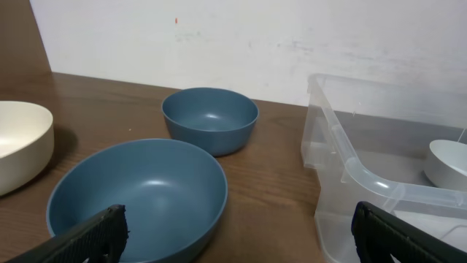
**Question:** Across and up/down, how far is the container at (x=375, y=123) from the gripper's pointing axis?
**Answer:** 24.8 centimeters right, 9.8 centimeters down

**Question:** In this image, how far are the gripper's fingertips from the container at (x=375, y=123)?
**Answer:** 41.0 centimeters

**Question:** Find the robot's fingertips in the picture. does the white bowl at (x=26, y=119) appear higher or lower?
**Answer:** higher

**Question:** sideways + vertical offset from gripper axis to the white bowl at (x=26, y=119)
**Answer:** 30.9 centimeters left, 6.4 centimeters down

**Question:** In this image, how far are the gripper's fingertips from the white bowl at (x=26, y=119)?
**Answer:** 40.2 centimeters

